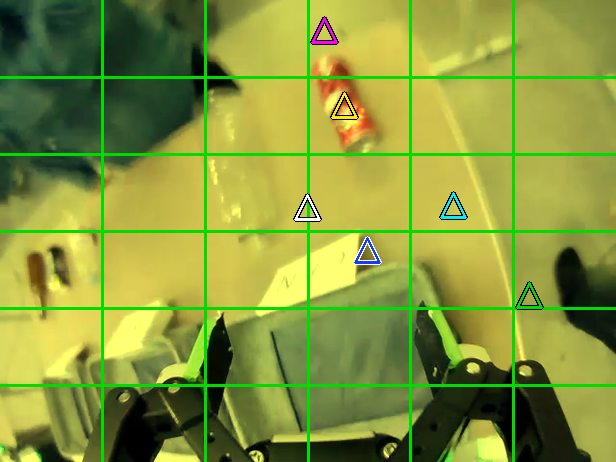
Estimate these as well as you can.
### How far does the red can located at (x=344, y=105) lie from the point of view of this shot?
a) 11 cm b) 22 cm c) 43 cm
c) 43 cm

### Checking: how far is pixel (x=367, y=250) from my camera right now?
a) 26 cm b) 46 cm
b) 46 cm

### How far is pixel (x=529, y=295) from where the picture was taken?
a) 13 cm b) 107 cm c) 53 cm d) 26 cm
b) 107 cm

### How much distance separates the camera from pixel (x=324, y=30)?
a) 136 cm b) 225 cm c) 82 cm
a) 136 cm

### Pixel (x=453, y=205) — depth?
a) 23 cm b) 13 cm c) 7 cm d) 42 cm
d) 42 cm

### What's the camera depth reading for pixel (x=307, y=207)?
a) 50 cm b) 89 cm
a) 50 cm

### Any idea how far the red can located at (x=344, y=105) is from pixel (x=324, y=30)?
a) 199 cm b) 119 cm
b) 119 cm

